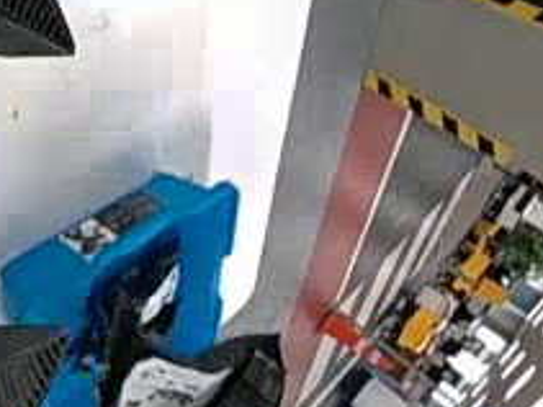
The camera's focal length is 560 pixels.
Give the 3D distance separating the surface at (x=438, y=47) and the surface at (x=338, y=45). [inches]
17.6 inches
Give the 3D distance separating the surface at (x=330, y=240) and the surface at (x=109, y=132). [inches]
136.9 inches
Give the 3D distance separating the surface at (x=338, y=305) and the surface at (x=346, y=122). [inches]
103.7 inches
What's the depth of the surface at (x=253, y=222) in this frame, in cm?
80.1 centimetres
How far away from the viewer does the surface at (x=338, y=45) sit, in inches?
94.8 inches
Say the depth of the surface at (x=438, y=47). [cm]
244.3 centimetres
